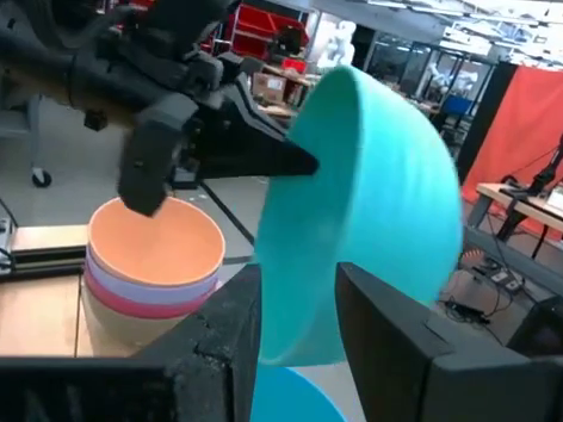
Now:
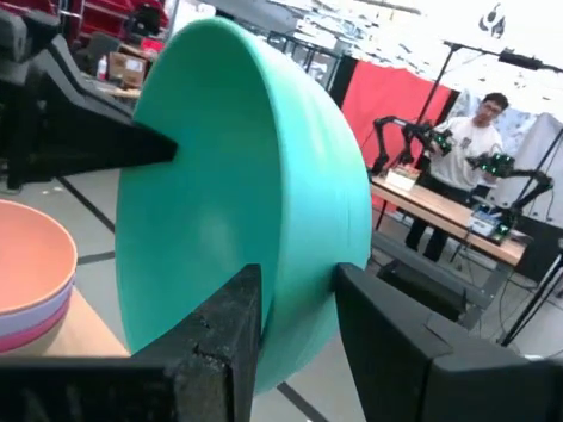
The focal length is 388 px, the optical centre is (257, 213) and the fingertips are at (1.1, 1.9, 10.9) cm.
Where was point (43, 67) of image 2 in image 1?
[232, 97]
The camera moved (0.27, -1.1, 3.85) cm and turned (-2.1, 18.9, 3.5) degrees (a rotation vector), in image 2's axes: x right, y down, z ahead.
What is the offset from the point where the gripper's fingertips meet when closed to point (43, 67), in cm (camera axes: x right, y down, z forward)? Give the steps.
In image 1: (232, 97)
Lens distortion: too large to triangulate
Depth ≈ 17.3 cm
Right of the camera ≈ -9.7 cm
Down from the camera ≈ -6.6 cm
Offset = (right, down, depth) - fingertips = (-9.7, -6.6, 17.3) - (1.1, 1.9, 10.9) = (-10.8, -8.5, 6.4) cm
Between the fingers? no
